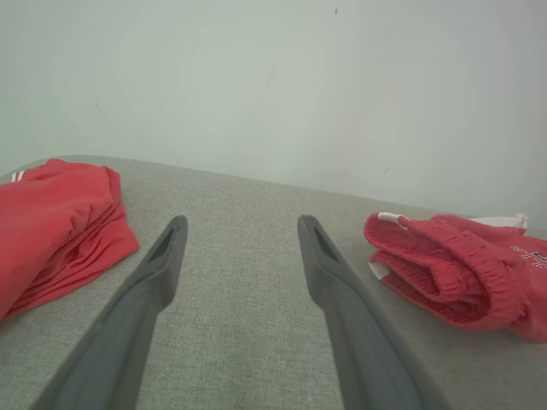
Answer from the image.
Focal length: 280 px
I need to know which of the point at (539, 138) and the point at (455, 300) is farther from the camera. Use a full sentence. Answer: Out of the point at (539, 138) and the point at (455, 300), the one further from the camera is the point at (539, 138).
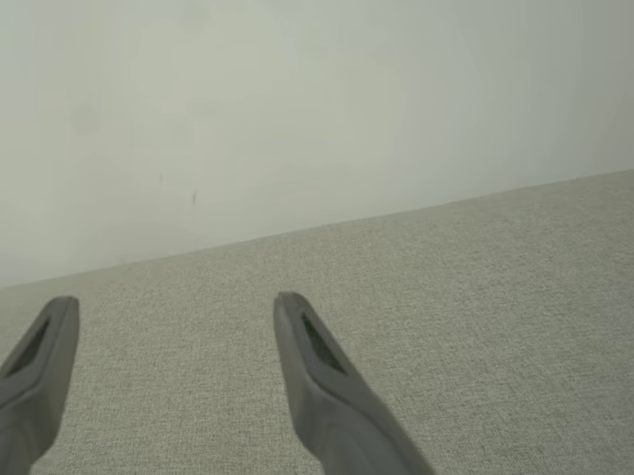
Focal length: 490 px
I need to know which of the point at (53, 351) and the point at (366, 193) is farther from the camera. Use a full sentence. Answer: Out of the point at (53, 351) and the point at (366, 193), the one further from the camera is the point at (366, 193).
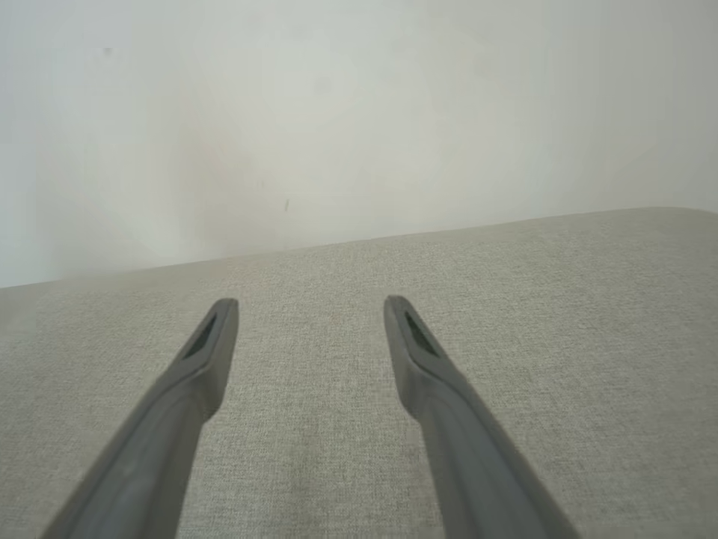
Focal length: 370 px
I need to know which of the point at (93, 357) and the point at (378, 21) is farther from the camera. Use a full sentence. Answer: Out of the point at (93, 357) and the point at (378, 21), the one further from the camera is the point at (378, 21).
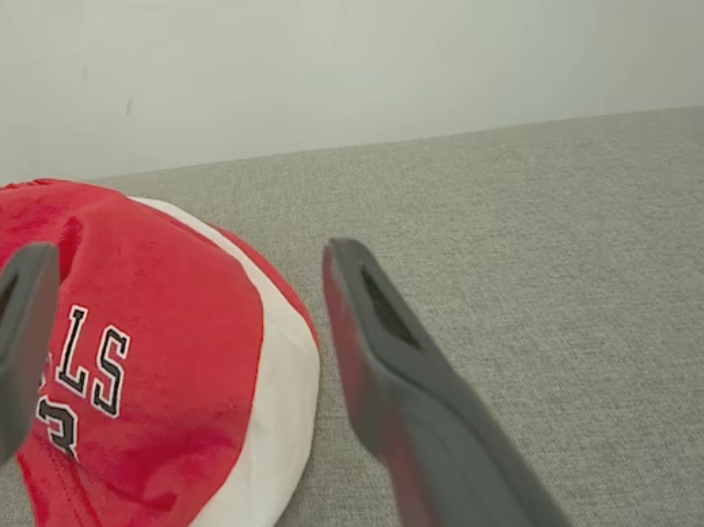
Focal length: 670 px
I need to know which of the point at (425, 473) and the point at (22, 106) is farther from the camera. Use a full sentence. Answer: Out of the point at (425, 473) and the point at (22, 106), the one further from the camera is the point at (22, 106).
